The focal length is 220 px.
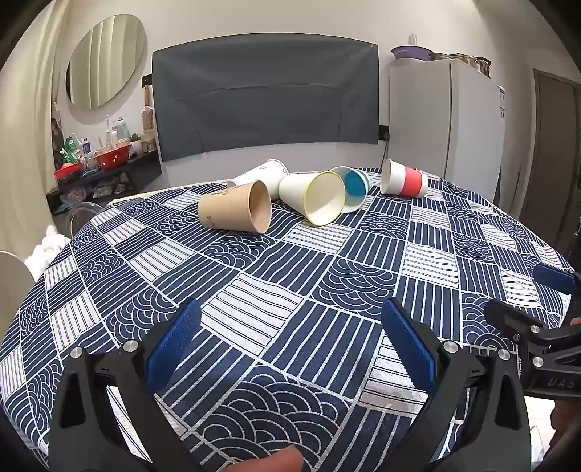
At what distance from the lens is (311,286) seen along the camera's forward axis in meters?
0.210

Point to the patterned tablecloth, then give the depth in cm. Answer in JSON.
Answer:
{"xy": [276, 276], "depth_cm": 22.2}

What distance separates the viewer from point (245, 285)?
210 millimetres

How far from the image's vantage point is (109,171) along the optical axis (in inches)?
25.44

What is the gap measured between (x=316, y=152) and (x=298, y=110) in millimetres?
236

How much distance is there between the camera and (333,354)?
0.145 meters

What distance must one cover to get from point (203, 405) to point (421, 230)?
1.111ft

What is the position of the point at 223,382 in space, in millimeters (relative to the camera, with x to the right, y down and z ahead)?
(-45, 100, 124)

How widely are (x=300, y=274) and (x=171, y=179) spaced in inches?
42.20

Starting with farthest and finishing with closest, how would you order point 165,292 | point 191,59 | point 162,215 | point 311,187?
point 191,59
point 162,215
point 311,187
point 165,292

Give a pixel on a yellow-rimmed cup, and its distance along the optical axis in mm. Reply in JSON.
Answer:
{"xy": [315, 198], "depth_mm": 311}

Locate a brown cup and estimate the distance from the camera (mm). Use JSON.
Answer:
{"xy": [236, 211], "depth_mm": 260}

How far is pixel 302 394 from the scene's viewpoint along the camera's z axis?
0.118 m

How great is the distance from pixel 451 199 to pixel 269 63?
0.968m

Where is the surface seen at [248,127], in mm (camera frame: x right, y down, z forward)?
(-197, -523, 969)

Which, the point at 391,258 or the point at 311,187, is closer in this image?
the point at 391,258

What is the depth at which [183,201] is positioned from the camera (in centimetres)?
41.9

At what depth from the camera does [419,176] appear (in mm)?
381

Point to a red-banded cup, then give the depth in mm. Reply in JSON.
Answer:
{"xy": [404, 178], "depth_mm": 379}

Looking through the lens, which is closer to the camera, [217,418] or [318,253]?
[217,418]

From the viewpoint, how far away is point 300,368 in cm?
13.6

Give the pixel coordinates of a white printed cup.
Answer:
(260,174)
